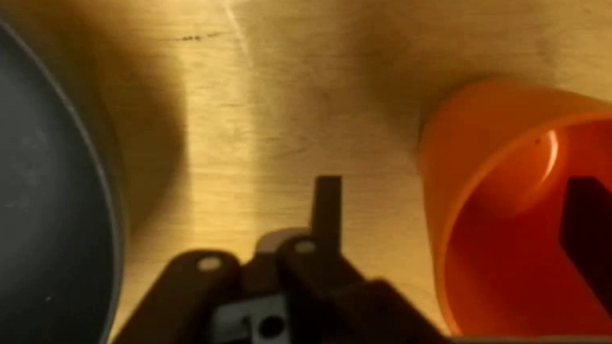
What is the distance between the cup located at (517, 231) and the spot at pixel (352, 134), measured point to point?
around 7.4 centimeters
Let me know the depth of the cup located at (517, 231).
around 22.2 centimeters
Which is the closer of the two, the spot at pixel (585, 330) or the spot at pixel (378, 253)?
the spot at pixel (585, 330)
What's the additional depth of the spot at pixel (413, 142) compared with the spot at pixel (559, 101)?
around 7.1 centimeters
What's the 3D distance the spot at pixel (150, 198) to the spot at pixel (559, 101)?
around 15.6 centimeters
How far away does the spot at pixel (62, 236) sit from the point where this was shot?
around 23.0 centimeters
